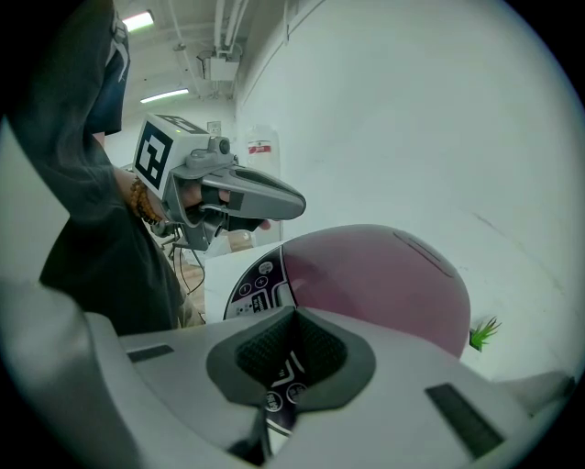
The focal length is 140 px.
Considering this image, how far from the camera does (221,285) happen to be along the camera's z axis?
0.37 metres

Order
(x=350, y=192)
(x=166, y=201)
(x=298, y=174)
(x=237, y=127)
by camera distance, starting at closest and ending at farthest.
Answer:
(x=166, y=201), (x=350, y=192), (x=298, y=174), (x=237, y=127)

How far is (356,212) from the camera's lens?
54.0 centimetres

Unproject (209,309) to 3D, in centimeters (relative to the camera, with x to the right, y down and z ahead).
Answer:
(-21.8, 19.7, 30.5)

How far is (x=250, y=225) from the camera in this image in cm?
19.9

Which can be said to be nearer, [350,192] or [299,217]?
[350,192]

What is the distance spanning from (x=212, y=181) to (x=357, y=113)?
591 mm

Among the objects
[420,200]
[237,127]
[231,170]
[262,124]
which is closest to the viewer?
[231,170]

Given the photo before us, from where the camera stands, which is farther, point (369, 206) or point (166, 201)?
point (369, 206)

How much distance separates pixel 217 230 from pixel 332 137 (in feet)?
2.11

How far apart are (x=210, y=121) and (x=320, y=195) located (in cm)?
506.0

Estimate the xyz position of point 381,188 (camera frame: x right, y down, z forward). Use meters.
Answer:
(0.304, -0.157, 0.412)

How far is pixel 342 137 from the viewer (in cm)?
49.8

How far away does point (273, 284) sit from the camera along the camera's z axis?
0.13 metres

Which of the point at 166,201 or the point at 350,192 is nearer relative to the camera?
the point at 166,201

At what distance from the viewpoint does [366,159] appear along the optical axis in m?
0.43

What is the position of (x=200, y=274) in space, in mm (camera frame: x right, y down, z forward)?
(-1089, 474, 1426)

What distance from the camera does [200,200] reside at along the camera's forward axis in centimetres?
13.7

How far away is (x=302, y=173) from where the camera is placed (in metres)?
0.86

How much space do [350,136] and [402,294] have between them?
589mm

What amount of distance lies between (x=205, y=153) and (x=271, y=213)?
0.337 feet

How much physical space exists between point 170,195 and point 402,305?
241 mm

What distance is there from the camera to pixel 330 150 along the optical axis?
0.58 metres
